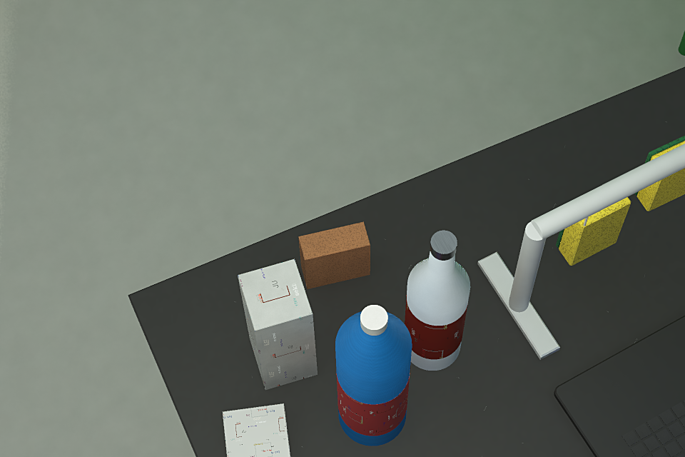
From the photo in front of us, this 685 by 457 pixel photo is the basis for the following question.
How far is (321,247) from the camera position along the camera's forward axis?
1.779 metres

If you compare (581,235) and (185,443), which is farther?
(185,443)

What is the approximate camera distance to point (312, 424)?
5.792 ft

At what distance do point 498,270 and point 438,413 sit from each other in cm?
21.8

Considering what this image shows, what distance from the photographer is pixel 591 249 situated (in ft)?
5.873

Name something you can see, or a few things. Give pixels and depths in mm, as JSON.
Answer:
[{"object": "box", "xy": [279, 323], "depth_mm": 1615}]

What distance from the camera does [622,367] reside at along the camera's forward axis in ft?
5.849

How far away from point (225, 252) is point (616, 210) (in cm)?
106.2

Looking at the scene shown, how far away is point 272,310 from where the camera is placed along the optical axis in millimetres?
1622

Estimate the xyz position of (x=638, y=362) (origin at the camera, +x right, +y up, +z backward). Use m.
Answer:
(0.386, -0.175, -1.786)

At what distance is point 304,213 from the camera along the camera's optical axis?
264.9cm

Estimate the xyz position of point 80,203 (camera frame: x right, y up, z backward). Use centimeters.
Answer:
(-51.0, 4.9, -266.6)

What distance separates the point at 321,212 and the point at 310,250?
87.4 centimetres

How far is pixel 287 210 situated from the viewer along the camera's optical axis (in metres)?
2.652

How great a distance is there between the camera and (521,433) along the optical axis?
175.6 centimetres

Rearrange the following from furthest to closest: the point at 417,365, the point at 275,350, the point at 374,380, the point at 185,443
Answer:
the point at 185,443 > the point at 417,365 > the point at 275,350 > the point at 374,380

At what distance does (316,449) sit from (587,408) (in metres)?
0.352

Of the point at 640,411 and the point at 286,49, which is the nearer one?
the point at 640,411
